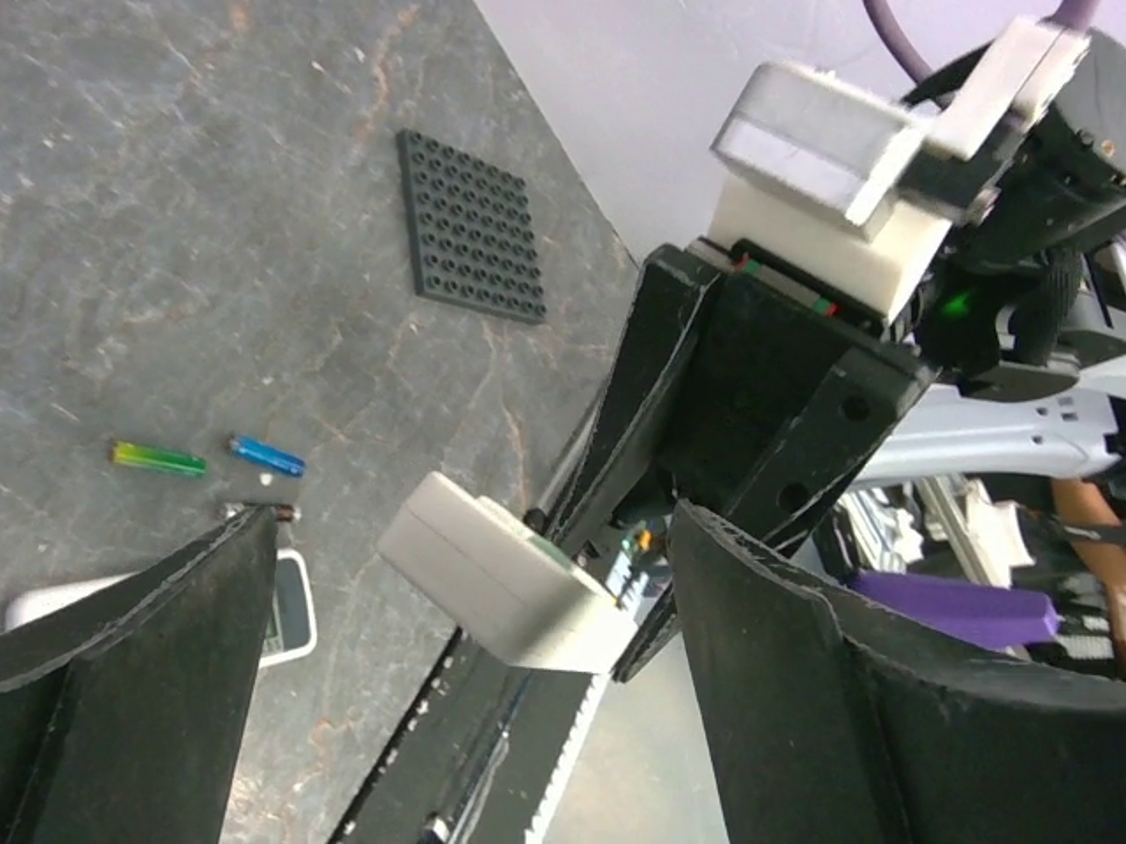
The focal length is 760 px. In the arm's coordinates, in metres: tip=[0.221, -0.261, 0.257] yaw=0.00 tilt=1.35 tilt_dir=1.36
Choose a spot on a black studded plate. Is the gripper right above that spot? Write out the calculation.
Black studded plate: at (468, 227)
Spot straight below the gripper: (471, 522)
Gap right in the picture ≈ 0.213 m
Gap up in the picture ≈ 0.311 m
Picture right, in the arm's axes = (cos(yaw), sin(yaw)) = (cos(0.00), sin(0.00)) = (1.000, 0.000)
Picture up, in the arm's axes = (-sin(yaw), cos(yaw)) = (0.000, 1.000)
Move = gap right · picture right + gap up · picture up = 0.213 · (1.000, 0.000) + 0.311 · (0.000, 1.000) = (0.213, 0.311) m
New position = tip + move = (0.221, -0.261) + (0.213, 0.311) = (0.434, 0.050) m
Distance to move = √(0.213² + 0.311²) = 0.377 m
Lined up (within 0.02 m)? 0.377 ≥ 0.02, so no
